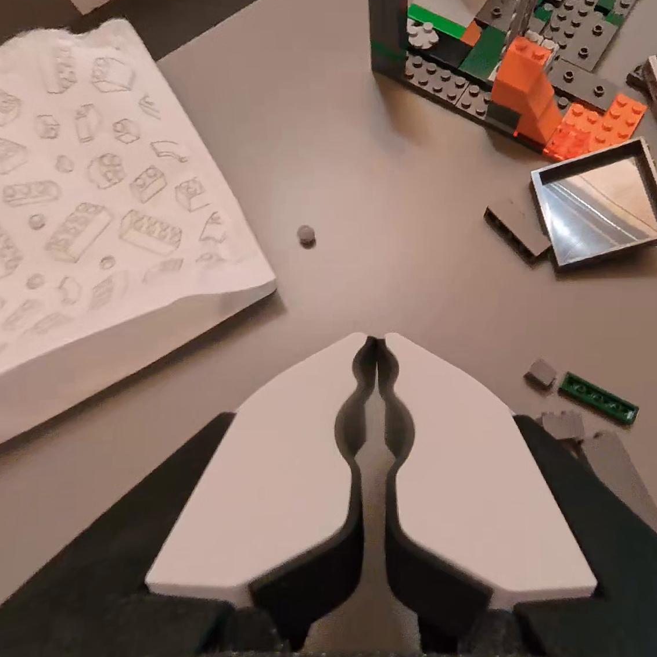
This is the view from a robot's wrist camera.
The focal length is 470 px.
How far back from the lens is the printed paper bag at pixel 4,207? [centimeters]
Around 23 cm.
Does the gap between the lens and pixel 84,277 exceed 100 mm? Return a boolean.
True
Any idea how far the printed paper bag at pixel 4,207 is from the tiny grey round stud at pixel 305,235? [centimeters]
Around 14 cm.
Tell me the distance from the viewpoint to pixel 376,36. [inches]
Around 9 in.
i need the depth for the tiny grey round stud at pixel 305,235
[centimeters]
Around 22 cm.
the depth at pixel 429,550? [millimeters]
Around 64 mm.
